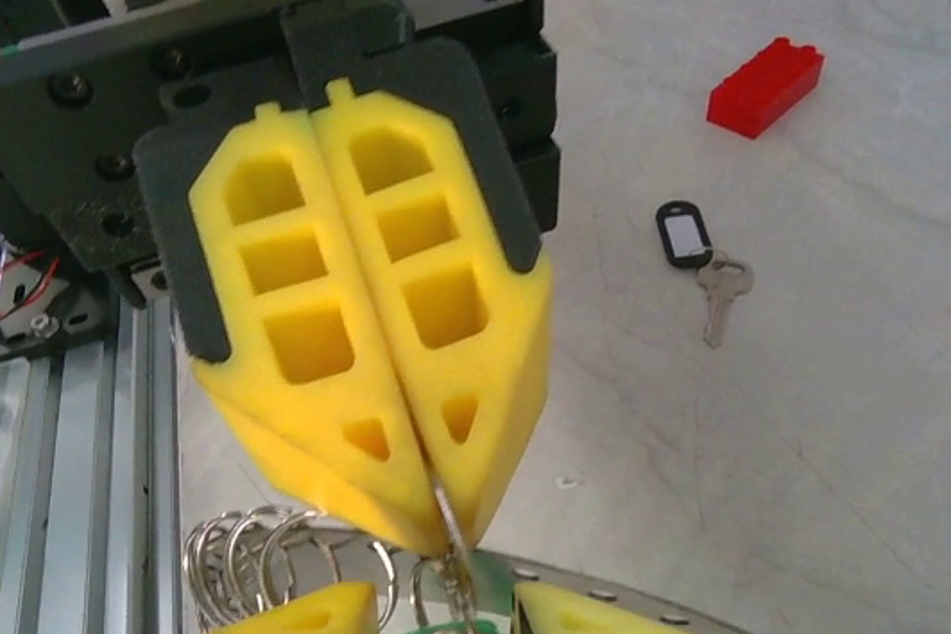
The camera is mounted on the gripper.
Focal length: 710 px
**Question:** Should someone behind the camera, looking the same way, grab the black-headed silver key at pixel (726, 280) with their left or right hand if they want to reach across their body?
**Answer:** left

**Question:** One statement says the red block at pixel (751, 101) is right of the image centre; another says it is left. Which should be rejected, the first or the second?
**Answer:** the second

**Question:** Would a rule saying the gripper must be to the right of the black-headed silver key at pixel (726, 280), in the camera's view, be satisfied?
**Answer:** no

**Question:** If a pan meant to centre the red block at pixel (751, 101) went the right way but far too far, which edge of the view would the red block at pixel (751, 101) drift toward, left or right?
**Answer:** left

